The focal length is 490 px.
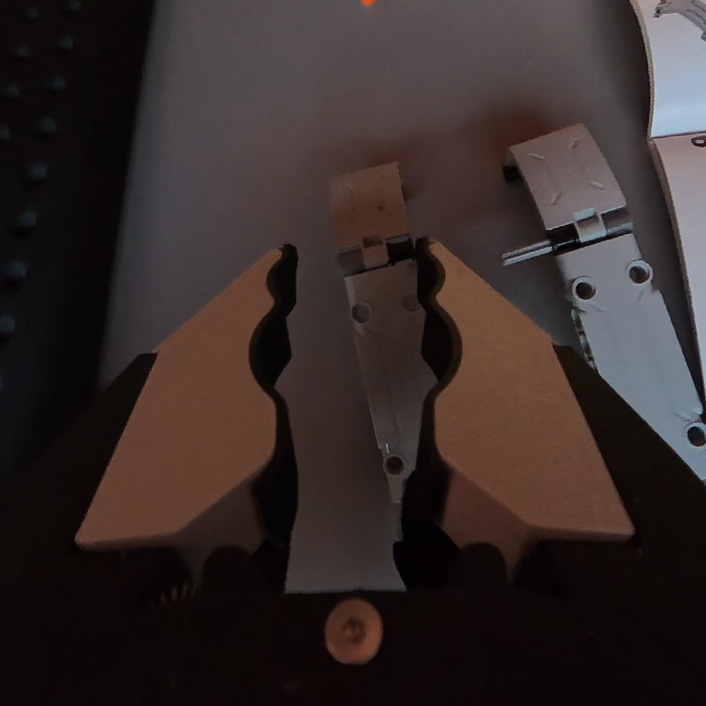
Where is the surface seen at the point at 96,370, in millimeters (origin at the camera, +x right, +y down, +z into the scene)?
(-101, 4, 197)

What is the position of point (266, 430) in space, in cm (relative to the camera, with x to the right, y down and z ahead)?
(-1.4, 1.1, 8.0)

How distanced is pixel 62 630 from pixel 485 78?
20.4cm

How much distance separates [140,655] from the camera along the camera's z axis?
5.3 cm

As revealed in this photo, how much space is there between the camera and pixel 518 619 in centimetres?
5.5

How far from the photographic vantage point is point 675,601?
0.060 m

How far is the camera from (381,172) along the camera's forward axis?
159 mm

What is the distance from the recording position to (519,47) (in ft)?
0.587

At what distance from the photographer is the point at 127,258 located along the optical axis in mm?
204

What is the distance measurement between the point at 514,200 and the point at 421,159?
0.129 feet

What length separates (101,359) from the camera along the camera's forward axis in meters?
0.198

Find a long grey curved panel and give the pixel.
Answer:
[376, 339]

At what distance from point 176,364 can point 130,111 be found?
17.6 cm

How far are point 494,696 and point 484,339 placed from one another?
0.059m

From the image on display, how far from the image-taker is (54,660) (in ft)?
0.186

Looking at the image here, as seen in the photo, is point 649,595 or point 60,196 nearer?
point 649,595
